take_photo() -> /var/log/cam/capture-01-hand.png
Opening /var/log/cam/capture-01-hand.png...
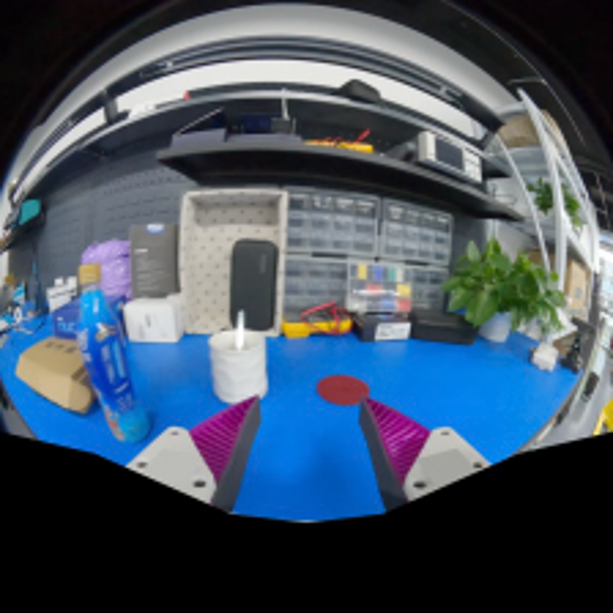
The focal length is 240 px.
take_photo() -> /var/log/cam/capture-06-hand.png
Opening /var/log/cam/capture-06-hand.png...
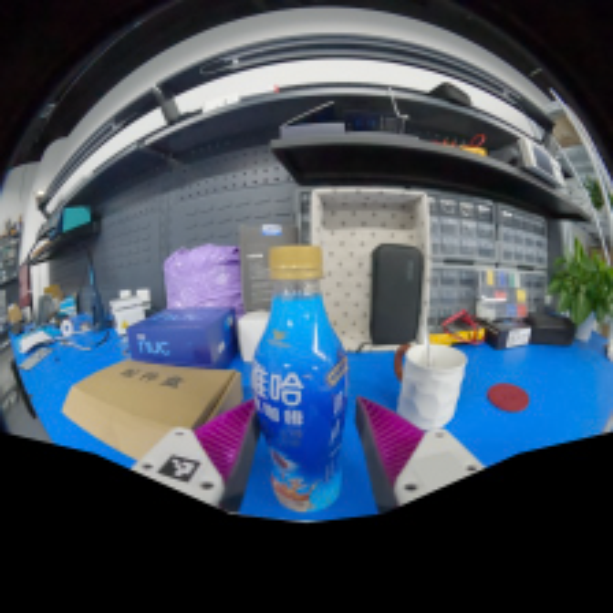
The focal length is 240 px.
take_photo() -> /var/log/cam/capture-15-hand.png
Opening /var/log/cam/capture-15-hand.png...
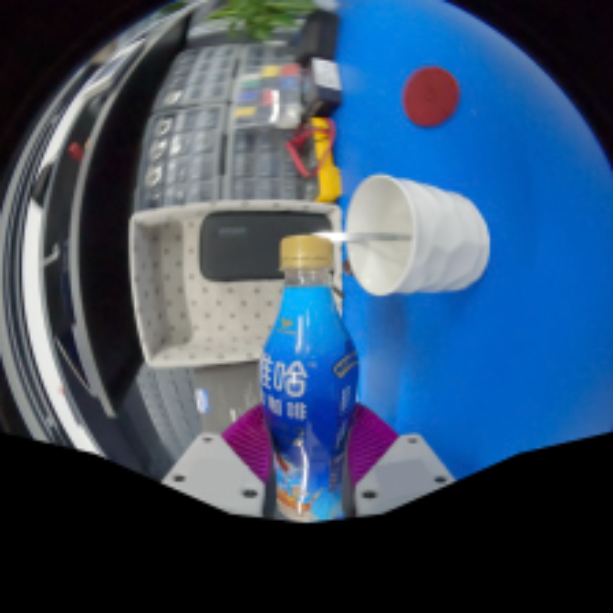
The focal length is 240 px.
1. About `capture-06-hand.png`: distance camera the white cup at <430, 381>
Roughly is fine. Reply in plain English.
It's 23 cm away.
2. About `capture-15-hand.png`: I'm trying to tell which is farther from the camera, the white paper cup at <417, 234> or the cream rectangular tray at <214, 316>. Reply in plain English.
Farther: the cream rectangular tray
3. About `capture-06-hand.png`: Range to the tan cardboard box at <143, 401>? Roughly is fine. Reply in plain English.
21 cm, roughly.
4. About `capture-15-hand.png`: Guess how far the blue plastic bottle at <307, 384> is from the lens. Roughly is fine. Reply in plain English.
I'd say 9 cm.
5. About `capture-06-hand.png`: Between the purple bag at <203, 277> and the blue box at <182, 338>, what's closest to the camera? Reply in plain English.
The blue box, by the look of it.
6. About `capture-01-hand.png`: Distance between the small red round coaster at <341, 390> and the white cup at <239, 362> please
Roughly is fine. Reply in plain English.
It comes to 18 cm.
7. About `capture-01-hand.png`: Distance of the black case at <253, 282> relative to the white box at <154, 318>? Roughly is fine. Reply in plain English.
My estimate is 26 cm.
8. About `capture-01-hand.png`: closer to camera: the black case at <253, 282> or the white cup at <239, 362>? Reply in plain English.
The white cup sits closer.
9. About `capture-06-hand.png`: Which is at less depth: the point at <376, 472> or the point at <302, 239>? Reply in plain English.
Looks like the point at <376, 472>.
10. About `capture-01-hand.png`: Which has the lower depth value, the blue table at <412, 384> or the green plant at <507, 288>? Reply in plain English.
The blue table is nearer.
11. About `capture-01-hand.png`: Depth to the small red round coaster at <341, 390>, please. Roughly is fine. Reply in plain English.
38 cm, roughly.
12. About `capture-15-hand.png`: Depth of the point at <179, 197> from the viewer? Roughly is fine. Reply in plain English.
Its depth is about 38 cm.
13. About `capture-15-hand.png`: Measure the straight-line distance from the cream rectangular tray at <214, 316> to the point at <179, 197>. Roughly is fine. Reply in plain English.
Looks like 24 cm.
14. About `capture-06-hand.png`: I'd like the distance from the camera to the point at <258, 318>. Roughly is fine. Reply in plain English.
48 cm from the camera.
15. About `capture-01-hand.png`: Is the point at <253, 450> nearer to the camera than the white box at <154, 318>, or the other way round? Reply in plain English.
The point at <253, 450> is closer.
